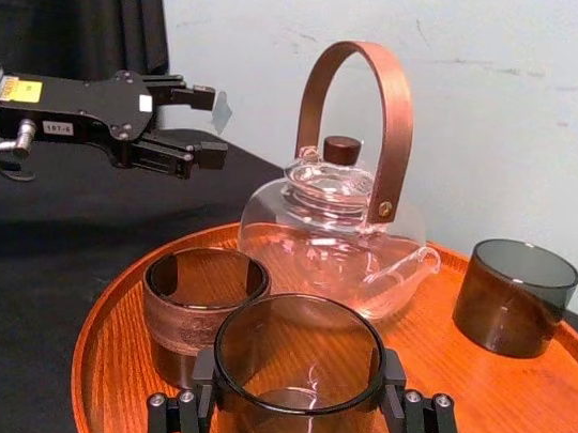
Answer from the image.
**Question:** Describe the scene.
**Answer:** A clear glass teapot with a tall arched handle sits on a round orange tray with three dark-tinted glasses around it. The nearest glass is between the gripper's fingers at the bottom of the view. Another black robot arm reaches in from the left, over a black cloth, with a pale wall behind.

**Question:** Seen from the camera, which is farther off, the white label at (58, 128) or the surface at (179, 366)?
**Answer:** The white label at (58, 128).

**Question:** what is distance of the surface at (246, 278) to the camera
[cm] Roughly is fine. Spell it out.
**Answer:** Twenty-six centimetres.

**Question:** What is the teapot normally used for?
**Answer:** Brewing and pouring tea

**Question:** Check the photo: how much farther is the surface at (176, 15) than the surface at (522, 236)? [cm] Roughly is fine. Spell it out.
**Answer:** Forty-six centimetres.

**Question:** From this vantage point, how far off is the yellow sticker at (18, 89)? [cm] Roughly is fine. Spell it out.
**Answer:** Twenty-eight centimetres.

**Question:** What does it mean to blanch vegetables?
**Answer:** Boil them briefly, then cool them quickly

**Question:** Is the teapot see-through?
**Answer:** Yes, the teapot is made of clear glass.

